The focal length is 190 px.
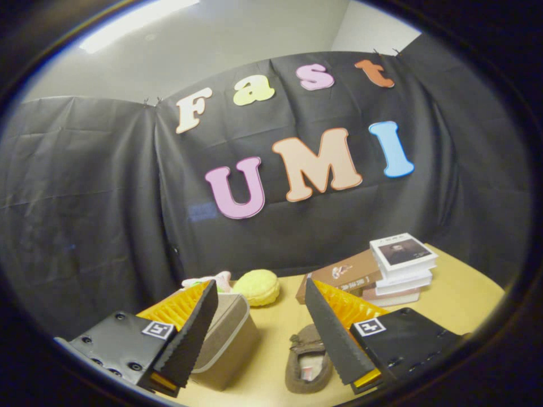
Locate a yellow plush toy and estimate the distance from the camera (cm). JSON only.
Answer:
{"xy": [257, 286], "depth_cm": 52.2}

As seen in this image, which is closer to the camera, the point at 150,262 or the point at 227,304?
the point at 227,304

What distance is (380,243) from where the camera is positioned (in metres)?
0.600

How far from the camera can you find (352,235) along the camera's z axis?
2.613ft

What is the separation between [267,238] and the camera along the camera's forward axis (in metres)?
0.894

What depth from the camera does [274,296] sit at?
52.8cm

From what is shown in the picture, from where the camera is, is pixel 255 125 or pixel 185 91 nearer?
pixel 255 125

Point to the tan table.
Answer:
[456, 297]

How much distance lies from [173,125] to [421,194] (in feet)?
4.996

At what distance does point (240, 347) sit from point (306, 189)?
29.20 inches

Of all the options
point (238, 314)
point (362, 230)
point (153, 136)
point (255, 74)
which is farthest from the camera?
point (153, 136)

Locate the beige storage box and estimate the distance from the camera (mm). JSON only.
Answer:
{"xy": [229, 339], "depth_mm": 247}

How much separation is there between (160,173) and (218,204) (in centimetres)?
47.6

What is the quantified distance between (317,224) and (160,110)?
1.424 meters

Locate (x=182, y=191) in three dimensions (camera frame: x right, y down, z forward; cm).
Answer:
(-52.0, -8.6, 100.8)

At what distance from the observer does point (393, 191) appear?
0.734m

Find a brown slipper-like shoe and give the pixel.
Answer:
(307, 362)

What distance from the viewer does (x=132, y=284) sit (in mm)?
698

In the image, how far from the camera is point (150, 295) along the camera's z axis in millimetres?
785

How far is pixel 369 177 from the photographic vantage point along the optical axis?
76.8cm

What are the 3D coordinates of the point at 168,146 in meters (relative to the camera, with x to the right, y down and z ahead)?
(-0.670, -0.440, 1.031)
